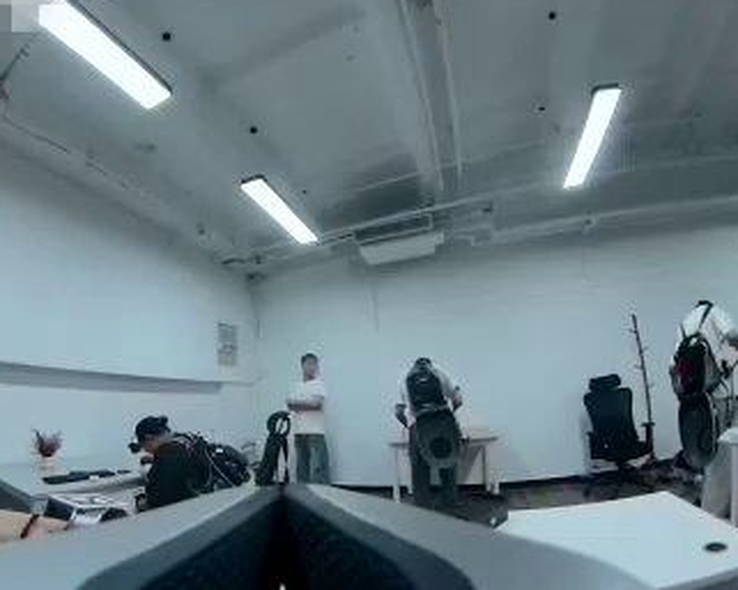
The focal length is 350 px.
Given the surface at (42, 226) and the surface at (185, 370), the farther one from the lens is the surface at (185, 370).
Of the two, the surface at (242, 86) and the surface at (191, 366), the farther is the surface at (191, 366).
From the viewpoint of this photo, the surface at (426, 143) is 3.15 metres away.
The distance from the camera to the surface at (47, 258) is 1.89 metres.
